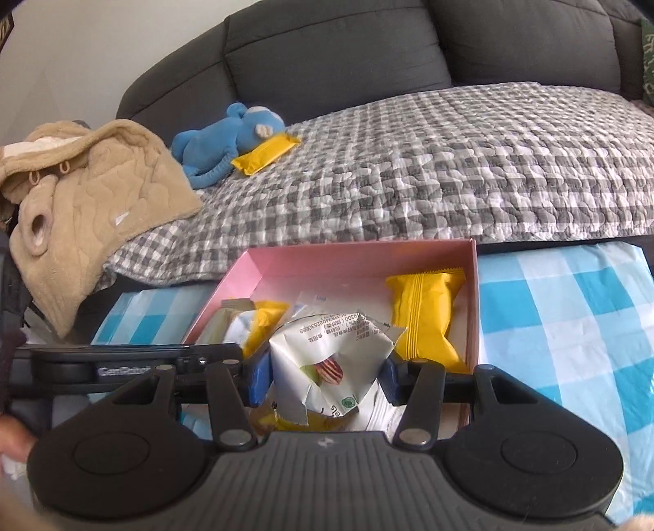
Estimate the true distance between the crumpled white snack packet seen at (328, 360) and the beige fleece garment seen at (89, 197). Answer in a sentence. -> The distance of the crumpled white snack packet seen at (328, 360) from the beige fleece garment seen at (89, 197) is about 31.3 inches.
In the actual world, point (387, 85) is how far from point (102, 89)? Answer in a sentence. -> The real-world distance between point (387, 85) and point (102, 89) is approximately 51.3 inches.
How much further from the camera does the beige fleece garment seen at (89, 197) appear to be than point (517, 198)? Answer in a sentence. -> Subtracting the depth of point (517, 198) from that of the beige fleece garment seen at (89, 197) gives 12.5 inches.
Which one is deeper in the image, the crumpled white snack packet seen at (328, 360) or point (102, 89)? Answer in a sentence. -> Given point (102, 89) and the crumpled white snack packet seen at (328, 360), the farther one from the lens is point (102, 89).
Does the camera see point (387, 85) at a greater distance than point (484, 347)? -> yes
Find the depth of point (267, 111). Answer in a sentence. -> The z-distance from the camera to point (267, 111) is 24.1 inches.
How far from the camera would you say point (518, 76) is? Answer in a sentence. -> The distance from the camera to point (518, 76) comes out to 20.8 inches.
